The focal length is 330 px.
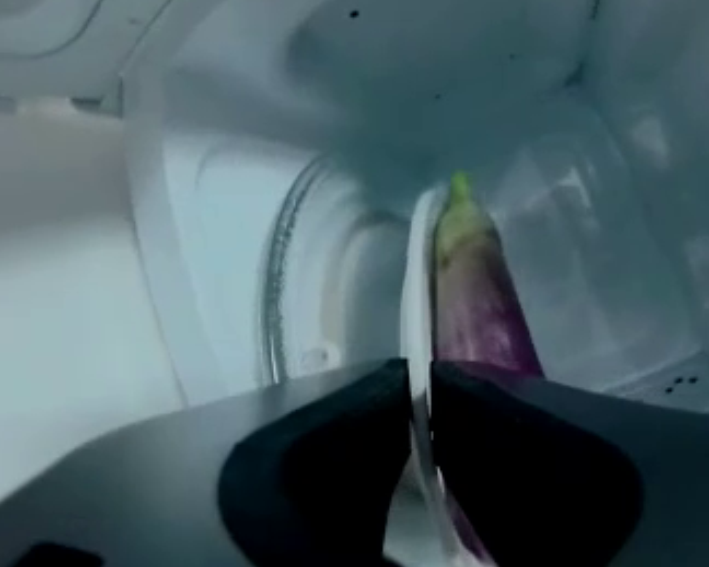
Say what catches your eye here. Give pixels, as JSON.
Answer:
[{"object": "purple eggplant", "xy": [478, 301]}, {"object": "white plate", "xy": [421, 301]}]

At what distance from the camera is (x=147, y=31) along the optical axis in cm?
8.2

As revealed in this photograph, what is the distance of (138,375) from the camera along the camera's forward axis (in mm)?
112

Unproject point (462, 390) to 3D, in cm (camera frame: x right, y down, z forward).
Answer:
(2.8, 3.0, 8.7)

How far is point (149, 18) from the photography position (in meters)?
0.077

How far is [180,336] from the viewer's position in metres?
0.110

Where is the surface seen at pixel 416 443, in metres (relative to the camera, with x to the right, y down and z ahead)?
(0.019, 0.054, 0.108)

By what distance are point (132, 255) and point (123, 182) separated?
27 mm

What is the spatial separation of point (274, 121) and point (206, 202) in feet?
0.170

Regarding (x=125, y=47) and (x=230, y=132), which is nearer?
(x=125, y=47)

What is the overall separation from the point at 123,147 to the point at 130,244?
35 mm

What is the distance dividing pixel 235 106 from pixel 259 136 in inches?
0.69

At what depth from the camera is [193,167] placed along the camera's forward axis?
0.114 metres

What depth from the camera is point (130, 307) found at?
11.5 centimetres

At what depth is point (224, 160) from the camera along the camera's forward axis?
12.4 centimetres

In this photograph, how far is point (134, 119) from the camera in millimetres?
104

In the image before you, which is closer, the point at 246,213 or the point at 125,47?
the point at 125,47
